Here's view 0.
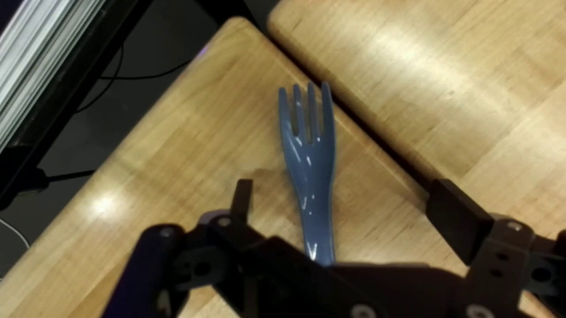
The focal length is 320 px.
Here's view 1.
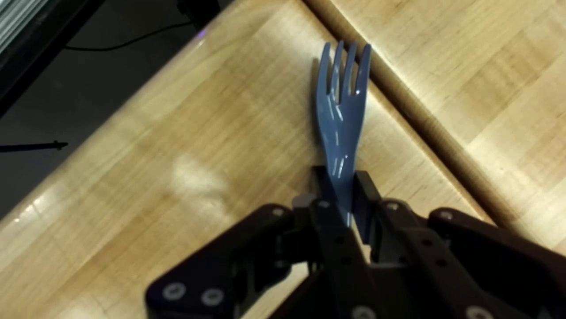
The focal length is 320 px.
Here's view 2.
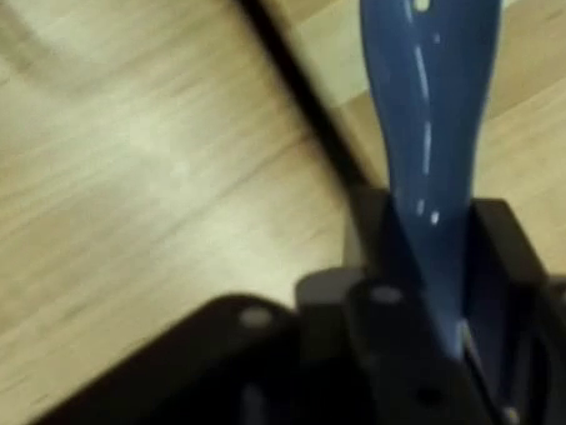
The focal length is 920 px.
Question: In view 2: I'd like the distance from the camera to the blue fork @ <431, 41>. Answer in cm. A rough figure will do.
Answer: 16

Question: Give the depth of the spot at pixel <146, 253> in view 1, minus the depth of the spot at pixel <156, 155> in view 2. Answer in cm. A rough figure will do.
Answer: -9

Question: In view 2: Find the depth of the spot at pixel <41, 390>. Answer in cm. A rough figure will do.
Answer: 29

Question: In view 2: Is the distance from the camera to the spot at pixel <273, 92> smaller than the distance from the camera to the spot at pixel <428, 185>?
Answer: no

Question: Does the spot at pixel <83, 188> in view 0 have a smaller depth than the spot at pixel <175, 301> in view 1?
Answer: no

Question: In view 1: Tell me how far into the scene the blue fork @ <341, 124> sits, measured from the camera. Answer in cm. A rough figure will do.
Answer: 16

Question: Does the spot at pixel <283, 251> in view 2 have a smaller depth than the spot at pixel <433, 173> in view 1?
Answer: no

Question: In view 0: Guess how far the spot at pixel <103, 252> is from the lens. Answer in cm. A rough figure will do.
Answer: 19

